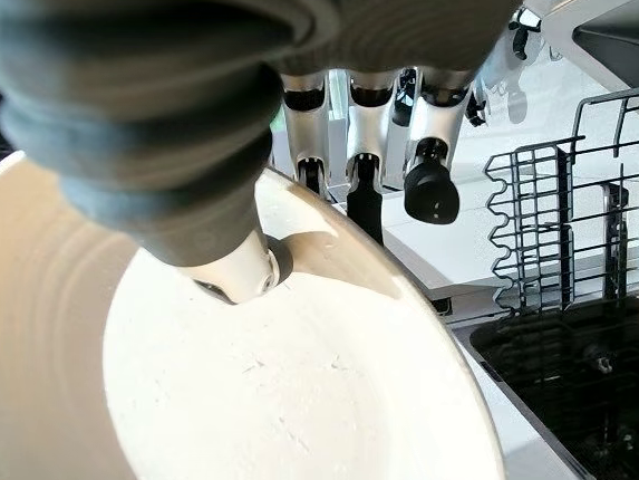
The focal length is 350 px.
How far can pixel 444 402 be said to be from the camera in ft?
0.348

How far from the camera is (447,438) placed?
11.0cm

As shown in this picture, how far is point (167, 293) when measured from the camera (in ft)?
0.516

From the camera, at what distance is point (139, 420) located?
160 millimetres

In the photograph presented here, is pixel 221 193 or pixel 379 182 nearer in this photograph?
pixel 221 193

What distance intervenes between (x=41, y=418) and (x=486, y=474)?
17.7 centimetres

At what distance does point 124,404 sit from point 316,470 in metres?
0.095

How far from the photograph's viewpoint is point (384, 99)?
0.459 ft

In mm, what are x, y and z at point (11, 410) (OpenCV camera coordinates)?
(-129, 71, 141)

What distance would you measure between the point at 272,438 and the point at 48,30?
155 mm

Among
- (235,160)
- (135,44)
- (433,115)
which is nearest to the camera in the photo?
(135,44)

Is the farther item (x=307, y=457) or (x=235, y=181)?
(x=307, y=457)

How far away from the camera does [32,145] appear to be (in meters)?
0.050

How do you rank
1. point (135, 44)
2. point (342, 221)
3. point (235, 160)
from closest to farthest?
1. point (135, 44)
2. point (235, 160)
3. point (342, 221)

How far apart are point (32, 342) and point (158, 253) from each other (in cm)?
12.5

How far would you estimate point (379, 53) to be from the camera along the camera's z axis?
0.237 ft

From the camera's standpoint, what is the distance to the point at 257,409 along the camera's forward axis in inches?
5.93

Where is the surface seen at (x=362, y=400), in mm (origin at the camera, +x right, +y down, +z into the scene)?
(17, 64, 138)

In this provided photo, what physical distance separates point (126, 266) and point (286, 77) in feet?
0.352

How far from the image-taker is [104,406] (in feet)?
0.527

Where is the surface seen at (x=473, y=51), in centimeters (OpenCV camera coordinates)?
(3.3, -4.0, 7.9)

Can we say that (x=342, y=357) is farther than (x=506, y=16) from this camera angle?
Yes
